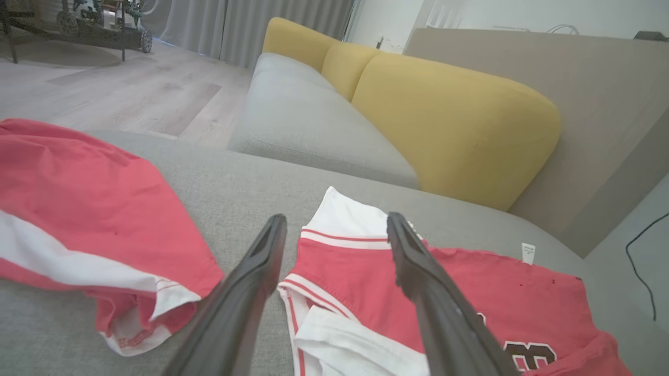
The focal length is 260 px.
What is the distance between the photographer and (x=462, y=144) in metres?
0.721

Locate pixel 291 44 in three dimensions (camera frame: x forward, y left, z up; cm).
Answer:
(248.3, 43.4, 153.6)

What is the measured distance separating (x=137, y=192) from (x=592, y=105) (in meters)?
1.055

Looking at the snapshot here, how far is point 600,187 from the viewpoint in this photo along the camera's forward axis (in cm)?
65.2

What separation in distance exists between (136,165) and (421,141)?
814 mm

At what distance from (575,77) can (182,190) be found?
1069 mm

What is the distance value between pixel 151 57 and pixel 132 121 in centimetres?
154.3

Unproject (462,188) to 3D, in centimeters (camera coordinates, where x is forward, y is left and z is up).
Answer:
(76.2, -38.1, 3.5)

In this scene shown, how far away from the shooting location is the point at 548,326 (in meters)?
0.301

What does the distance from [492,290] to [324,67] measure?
8.686 feet

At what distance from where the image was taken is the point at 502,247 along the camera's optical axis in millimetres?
436

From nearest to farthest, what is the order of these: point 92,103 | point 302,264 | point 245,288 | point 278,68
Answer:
1. point 245,288
2. point 302,264
3. point 92,103
4. point 278,68

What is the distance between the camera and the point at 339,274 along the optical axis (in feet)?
0.830

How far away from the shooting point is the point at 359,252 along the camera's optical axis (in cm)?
29.0

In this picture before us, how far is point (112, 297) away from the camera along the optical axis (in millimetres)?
147

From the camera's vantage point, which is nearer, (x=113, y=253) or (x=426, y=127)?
(x=113, y=253)

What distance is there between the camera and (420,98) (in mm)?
941

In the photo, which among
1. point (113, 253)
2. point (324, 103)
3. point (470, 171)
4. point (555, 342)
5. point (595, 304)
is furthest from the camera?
point (324, 103)

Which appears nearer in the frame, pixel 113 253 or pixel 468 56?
pixel 113 253

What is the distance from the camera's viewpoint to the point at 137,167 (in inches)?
10.86

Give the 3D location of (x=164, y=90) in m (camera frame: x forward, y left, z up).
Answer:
(1.617, 1.105, 0.714)

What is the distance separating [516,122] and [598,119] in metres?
0.249

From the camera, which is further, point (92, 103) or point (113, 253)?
point (92, 103)
